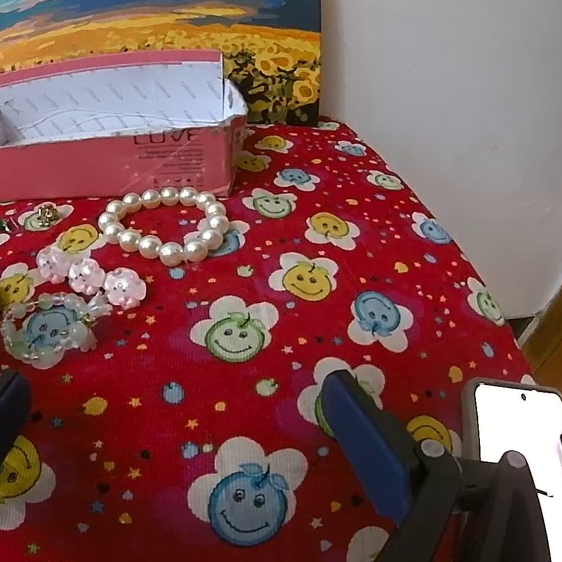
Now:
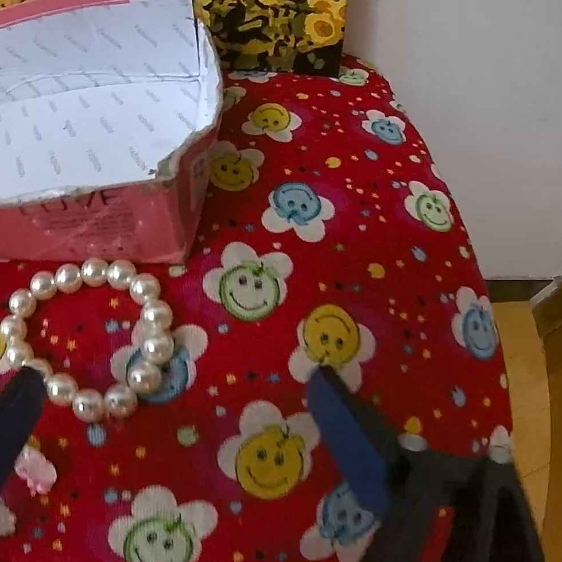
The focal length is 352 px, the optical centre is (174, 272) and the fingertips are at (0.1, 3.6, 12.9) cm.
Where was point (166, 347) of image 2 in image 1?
[225, 222]
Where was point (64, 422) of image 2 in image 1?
[150, 267]
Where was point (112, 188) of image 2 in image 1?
[194, 128]
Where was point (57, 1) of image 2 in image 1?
[130, 57]
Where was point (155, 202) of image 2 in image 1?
[217, 142]
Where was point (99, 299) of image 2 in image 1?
[172, 211]
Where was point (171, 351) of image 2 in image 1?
[227, 228]
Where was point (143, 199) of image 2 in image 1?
[210, 139]
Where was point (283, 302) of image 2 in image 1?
[294, 210]
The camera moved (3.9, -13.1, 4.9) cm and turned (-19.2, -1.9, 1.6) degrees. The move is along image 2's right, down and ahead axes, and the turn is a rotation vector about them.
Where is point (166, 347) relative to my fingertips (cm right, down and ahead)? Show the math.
Match in image 1: (225, 222)
Lens distortion: small
With the camera's turn undone = (225, 222) rotated by (19.2, 1.9, -1.6) degrees = (240, 88)
Disparity in y = 88 - 347 = -259 px
Pixels from centre = 88 - 272 = -184 px
Depth = (focal length * move down - pixels from centre * move ahead) / disparity = (352 * (-13.1) - (-184) * 4.9) / (-259) = (-4611.2 - (-901.6)) / (-259) = -3709.6 / (-259) = 14.3 cm
Right of the camera = (x - centre x) * depth / focal length = (166 - 174) * 14.3 / 352 = -0.3 cm
Down from the camera = (y - centre y) * depth / focal length = (347 - 272) * 14.3 / 352 = 3.0 cm
Offset = (right, down, depth) - fingertips = (-0.3, 3.0, 14.3) - (0.1, 3.6, 12.9) = (-0.4, -0.6, 1.4) cm
Would the fingertips close on that exact spot? maybe
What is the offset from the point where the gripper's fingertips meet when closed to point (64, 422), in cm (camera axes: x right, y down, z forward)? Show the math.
Match in image 1: (150, 267)
Lens distortion: significant, but it mostly cancels in the depth
With the camera's turn undone = (150, 267) rotated by (19.2, 1.9, -1.6) degrees = (159, 144)
Disparity in y = 144 - 422 = -278 px
Pixels from centre = 144 - 272 = -128 px
Depth = (focal length * move down - pixels from centre * move ahead) / disparity = (352 * (-13.1) - (-128) * 4.9) / (-278) = (-4611.2 - (-627.2)) / (-278) = -3984 / (-278) = 14.3 cm
Right of the camera ≈ -5.0 cm
Down from the camera ≈ 6.7 cm
Offset = (right, down, depth) - fingertips = (-5.0, 6.7, 14.3) - (0.1, 3.6, 12.9) = (-5.1, 3.1, 1.4) cm
Would the fingertips close on that exact spot? no
